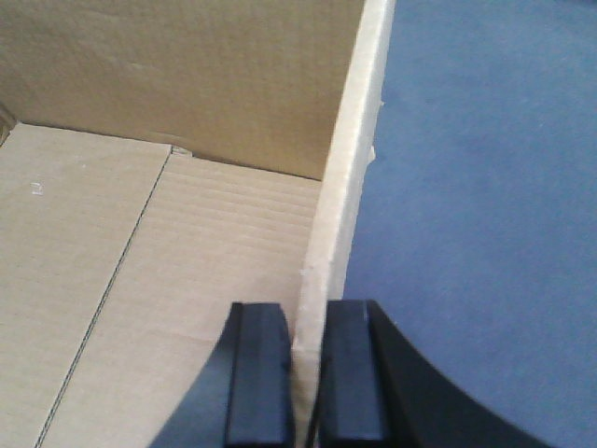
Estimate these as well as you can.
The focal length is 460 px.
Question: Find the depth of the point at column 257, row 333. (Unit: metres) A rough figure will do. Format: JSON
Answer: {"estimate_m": 0.09}

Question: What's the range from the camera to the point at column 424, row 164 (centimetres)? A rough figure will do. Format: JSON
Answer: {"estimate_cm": 60}

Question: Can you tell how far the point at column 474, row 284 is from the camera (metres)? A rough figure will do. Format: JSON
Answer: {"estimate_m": 0.51}

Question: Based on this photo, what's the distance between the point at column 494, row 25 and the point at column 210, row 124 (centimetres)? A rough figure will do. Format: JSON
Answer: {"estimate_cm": 64}

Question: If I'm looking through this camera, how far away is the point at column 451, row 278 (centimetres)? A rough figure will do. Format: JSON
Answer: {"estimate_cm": 51}

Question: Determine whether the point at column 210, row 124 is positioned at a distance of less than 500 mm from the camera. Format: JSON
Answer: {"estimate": true}

